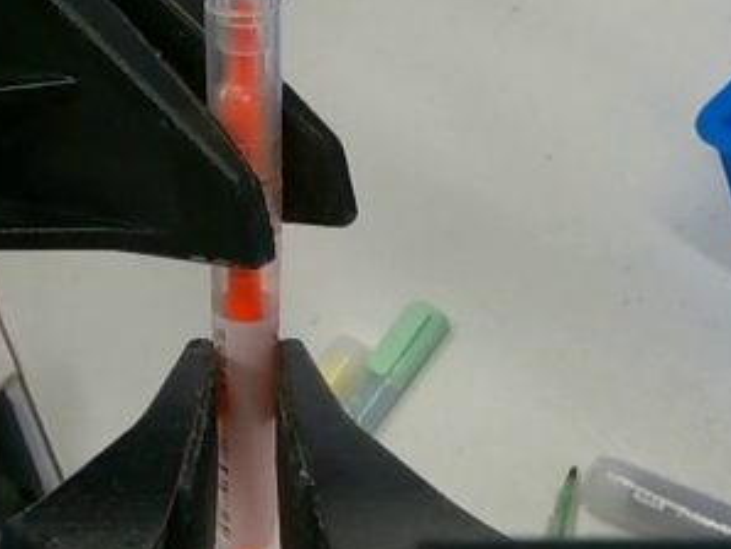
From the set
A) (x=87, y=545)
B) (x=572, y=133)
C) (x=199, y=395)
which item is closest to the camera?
(x=87, y=545)

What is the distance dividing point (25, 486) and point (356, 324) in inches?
8.34

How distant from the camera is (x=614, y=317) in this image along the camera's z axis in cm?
46.1

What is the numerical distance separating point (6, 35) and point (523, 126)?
1.440 feet

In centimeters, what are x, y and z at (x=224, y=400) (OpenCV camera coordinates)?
(-1.9, 1.7, 13.1)

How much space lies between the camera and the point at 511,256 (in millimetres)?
502

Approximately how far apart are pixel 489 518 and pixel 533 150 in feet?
0.667

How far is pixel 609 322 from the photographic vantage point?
46.0 centimetres

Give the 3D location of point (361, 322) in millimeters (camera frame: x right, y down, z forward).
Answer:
(-3, 25, 519)

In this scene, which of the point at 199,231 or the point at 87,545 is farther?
the point at 199,231

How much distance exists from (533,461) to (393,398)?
0.250 feet

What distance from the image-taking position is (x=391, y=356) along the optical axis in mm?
481

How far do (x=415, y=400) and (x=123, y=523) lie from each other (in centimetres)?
40.7

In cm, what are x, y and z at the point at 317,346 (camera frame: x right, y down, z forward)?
(-2.7, 3.9, 52.3)

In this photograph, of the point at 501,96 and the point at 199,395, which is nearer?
the point at 199,395

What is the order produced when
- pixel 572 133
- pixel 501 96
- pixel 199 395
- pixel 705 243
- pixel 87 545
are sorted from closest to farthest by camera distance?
pixel 87 545 < pixel 199 395 < pixel 705 243 < pixel 572 133 < pixel 501 96

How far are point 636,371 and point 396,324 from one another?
0.381 feet

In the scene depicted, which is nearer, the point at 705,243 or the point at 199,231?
the point at 199,231

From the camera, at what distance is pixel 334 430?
104mm

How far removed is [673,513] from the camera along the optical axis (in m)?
0.391

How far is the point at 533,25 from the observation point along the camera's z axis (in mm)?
585

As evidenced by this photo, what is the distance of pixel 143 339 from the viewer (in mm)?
582

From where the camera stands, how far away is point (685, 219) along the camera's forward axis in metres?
0.473
